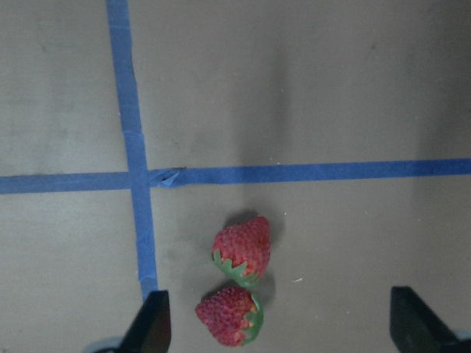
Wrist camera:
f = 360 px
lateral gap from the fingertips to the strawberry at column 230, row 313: Left by 2.3 cm
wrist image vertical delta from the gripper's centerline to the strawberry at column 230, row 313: Down by 2.7 cm
